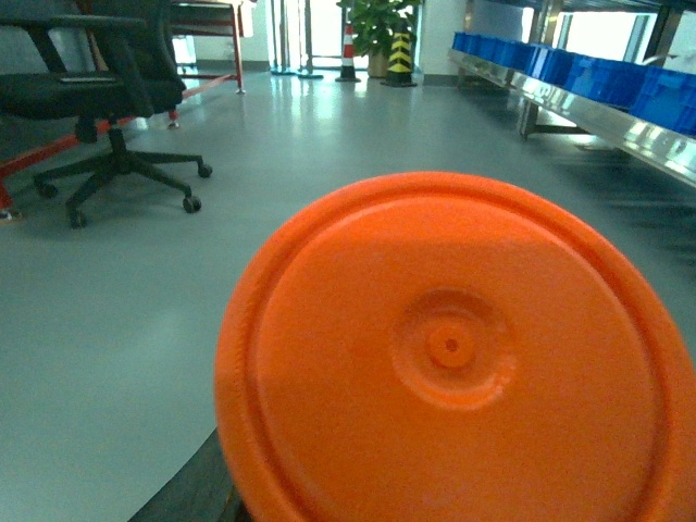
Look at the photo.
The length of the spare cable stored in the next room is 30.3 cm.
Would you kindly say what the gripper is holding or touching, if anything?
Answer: Possibly a round orange object
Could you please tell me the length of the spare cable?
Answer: 30.3 cm
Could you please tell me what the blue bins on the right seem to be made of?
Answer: Plastic
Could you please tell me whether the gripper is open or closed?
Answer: Can't tell; its jaws aren't clearly visible
Distance, point (483,357) to the spot at (457,359) (cm)? Digits only.
Answer: 0.5
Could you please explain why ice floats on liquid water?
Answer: Ice floats because it is less dense than liquid water.
